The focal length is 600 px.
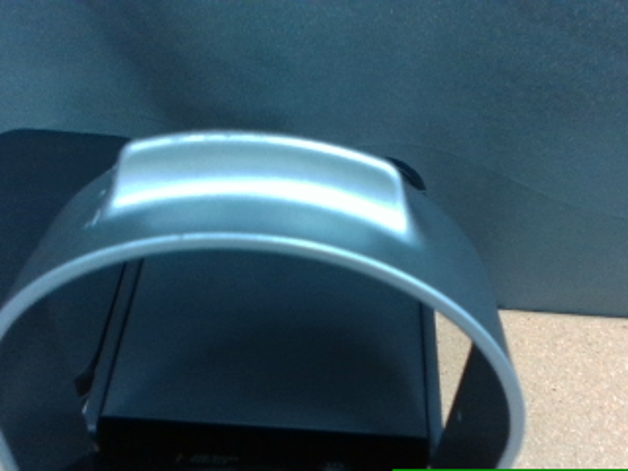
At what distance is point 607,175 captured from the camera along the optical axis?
15.20 inches

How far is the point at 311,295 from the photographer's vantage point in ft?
0.752

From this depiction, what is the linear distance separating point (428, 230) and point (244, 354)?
0.383 feet

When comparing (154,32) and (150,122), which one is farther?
(150,122)

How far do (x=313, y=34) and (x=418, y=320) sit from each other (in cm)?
18.6

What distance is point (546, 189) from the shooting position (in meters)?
0.416

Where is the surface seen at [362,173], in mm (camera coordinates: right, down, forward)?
(7, -11, 109)

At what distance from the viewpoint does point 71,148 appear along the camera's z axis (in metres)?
0.266

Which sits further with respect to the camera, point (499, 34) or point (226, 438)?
point (499, 34)

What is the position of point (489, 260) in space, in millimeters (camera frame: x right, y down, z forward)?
(143, 22, 518)

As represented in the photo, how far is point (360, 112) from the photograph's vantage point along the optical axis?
1.295ft

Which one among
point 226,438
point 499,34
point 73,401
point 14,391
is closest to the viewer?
point 14,391

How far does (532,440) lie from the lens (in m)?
0.508

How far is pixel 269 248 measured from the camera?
102 mm

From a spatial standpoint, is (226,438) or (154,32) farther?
(154,32)

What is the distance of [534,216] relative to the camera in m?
0.446

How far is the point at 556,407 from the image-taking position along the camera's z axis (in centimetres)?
52.6

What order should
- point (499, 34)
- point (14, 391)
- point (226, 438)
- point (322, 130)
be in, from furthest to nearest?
point (322, 130) → point (499, 34) → point (226, 438) → point (14, 391)

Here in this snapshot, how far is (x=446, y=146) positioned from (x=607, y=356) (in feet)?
0.924

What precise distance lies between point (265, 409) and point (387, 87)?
0.238 m

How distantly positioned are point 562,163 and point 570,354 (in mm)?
238

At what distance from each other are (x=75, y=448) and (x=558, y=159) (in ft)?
1.071

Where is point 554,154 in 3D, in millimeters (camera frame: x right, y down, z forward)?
(147, -52, 385)
